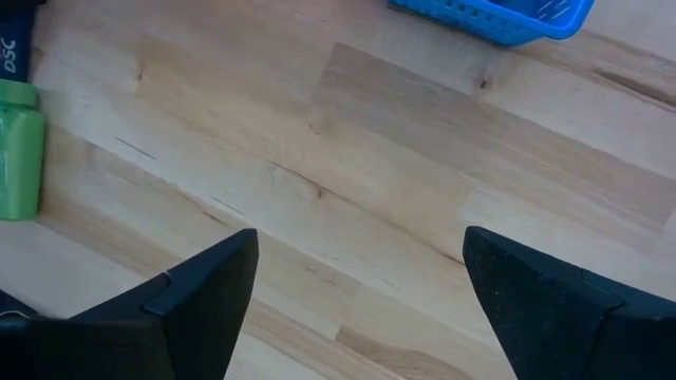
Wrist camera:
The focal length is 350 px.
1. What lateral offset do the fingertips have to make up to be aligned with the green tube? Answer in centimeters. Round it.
24 cm left
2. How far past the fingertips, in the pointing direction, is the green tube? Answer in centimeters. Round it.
14 cm
